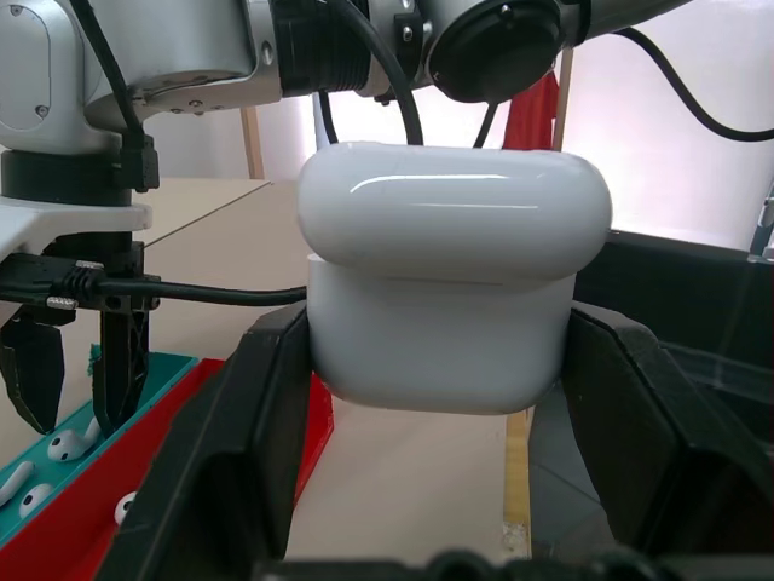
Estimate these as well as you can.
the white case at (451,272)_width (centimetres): 5
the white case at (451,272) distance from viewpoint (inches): 3
